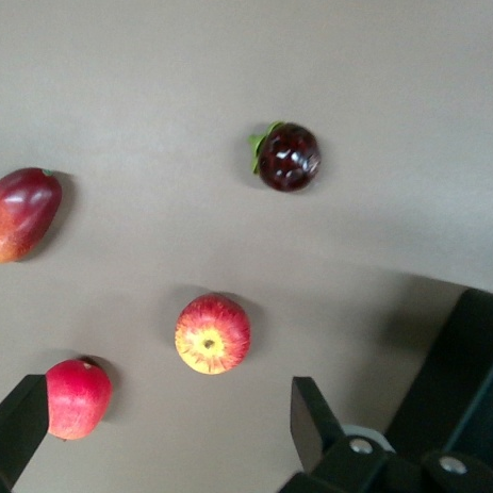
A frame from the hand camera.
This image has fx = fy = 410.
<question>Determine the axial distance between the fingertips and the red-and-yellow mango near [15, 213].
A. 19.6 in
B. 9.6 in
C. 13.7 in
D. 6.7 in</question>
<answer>B</answer>
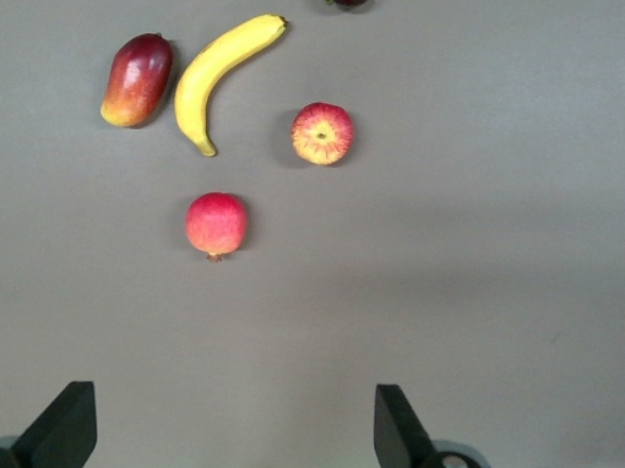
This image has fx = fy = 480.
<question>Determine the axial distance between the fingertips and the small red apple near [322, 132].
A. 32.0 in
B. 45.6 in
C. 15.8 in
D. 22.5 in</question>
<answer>C</answer>
